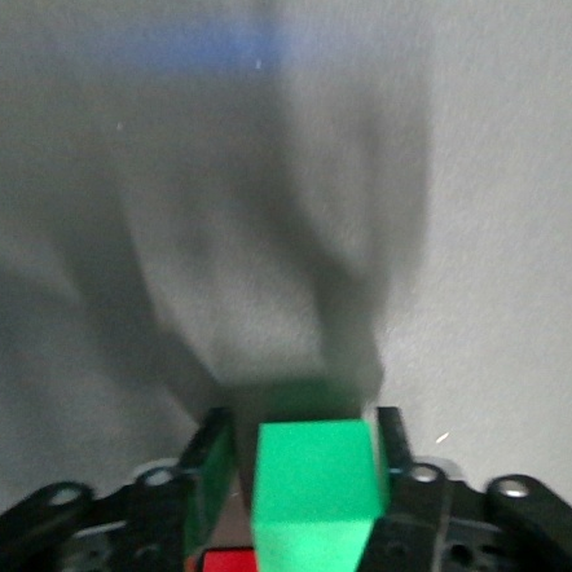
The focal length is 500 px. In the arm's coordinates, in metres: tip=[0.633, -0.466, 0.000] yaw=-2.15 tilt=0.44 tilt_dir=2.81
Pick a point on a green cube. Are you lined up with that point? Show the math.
Green cube: at (316, 506)
Where the gripper would land: (304, 443)
Error right in the image ~ 0.002 m
Error up in the image ~ 0.021 m, ignoring height (the point only appears below the landing spot because of the viewpoint)
Image right, in the arm's axes = (cos(yaw), sin(yaw)) = (cos(-2.15), sin(-2.15)) = (-0.547, -0.837)
Image up, in the arm's axes = (-sin(yaw), cos(yaw)) = (0.837, -0.547)
Move = error right * image right + error up * image up = 0.002 * (-0.547, -0.837) + 0.021 * (0.837, -0.547) = (0.016, -0.013) m
New position = tip + move = (0.633, -0.466) + (0.016, -0.013) = (0.649, -0.479) m
Distance to move = sqrt(0.016**2 + (-0.013)**2) = 0.021 m
Lined up (within 0.02 m)? 0.021 >= 0.02, so no
